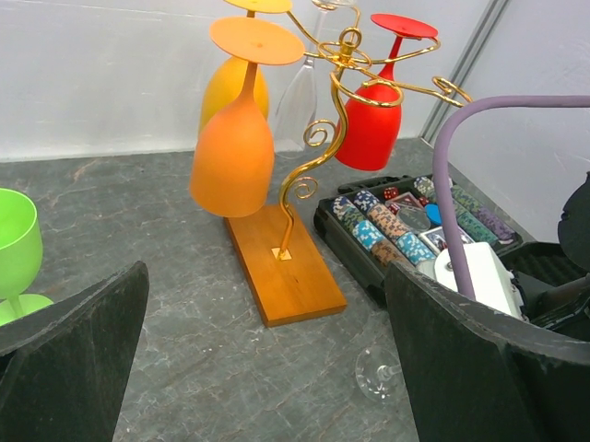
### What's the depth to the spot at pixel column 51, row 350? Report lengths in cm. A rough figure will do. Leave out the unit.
8

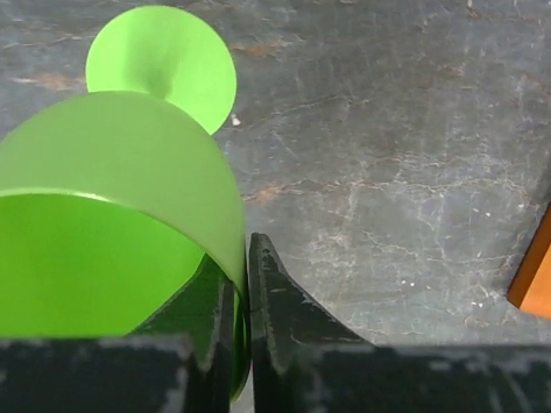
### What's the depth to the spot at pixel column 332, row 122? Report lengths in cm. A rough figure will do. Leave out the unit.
35

